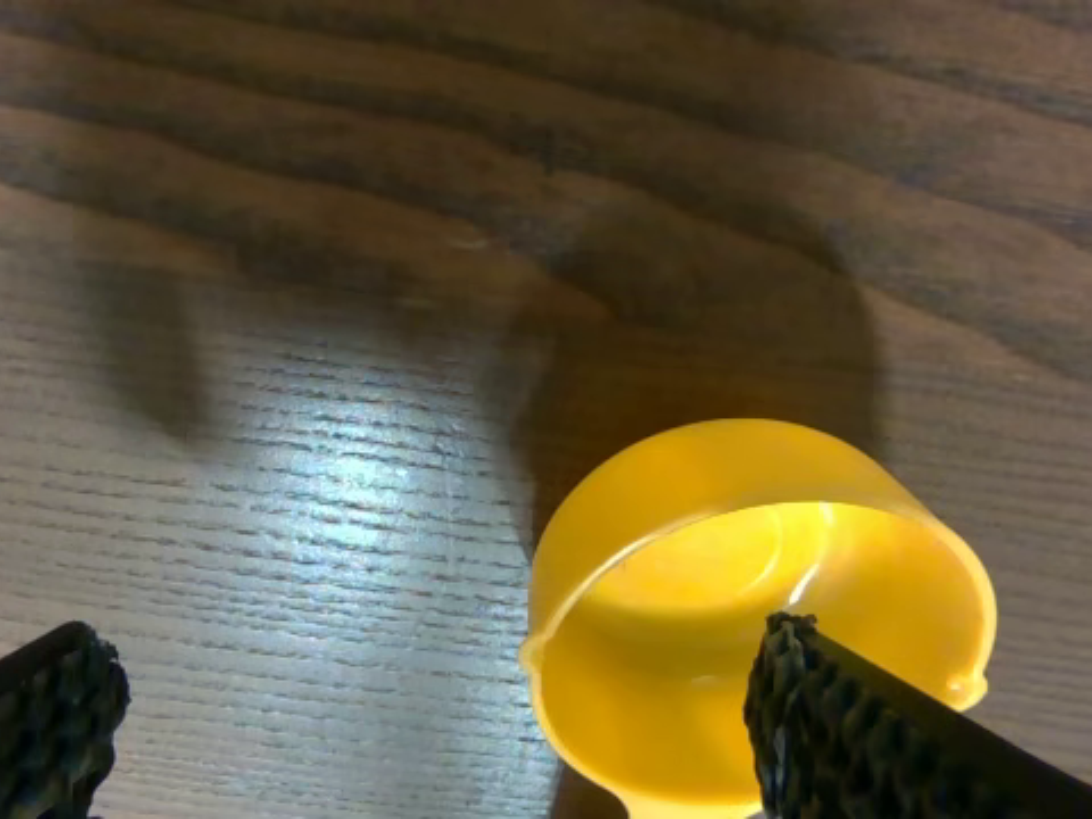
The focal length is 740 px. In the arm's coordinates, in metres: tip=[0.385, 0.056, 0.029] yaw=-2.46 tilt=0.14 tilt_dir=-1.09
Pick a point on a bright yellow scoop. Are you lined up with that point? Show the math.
Bright yellow scoop: pixel (647, 647)
Where the gripper would land: (431, 534)
Gap right in the image: about 0.039 m
Gap up in the image: about -0.020 m
Image right, in the arm's axes = (cos(yaw), sin(yaw)) = (cos(-2.46), sin(-2.46)) = (-0.777, -0.630)
Image up, in the arm's axes = (-sin(yaw), cos(yaw)) = (0.630, -0.777)
Move = gap right * image right + gap up * image up = 0.039 * (-0.777, -0.630) + (-0.020) * (0.630, -0.777) = (-0.043, -0.009) m
Goal = tip + move = (0.385, 0.056) + (-0.043, -0.009) = (0.342, 0.047) m
Length of the move = sqrt((-0.043)^2 + (-0.009)^2) = 0.044 m
Lined up (within 0.02 m)? 0.044 >= 0.02, so no
